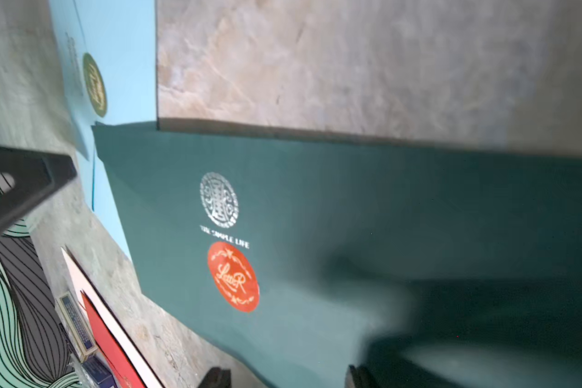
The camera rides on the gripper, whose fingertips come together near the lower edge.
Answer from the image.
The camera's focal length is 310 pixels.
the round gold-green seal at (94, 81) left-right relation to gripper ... Left
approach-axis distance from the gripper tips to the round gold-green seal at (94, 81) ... 110 mm
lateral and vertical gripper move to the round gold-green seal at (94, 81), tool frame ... Left: 101 mm; up: 70 mm
